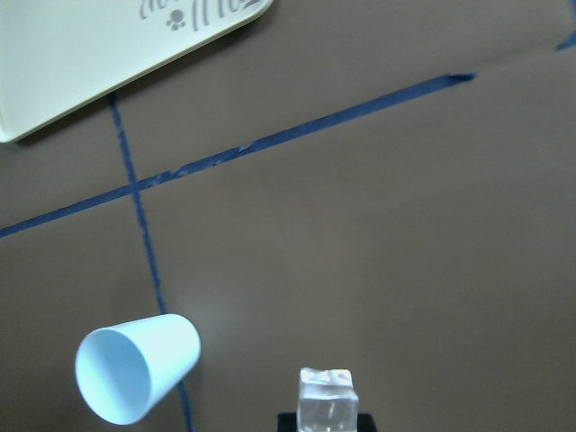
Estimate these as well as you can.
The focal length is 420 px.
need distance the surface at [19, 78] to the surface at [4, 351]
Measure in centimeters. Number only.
31.8
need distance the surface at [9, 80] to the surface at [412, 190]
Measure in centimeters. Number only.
45.2
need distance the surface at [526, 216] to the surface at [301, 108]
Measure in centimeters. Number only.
18.3
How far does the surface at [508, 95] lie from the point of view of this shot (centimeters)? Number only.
28.3
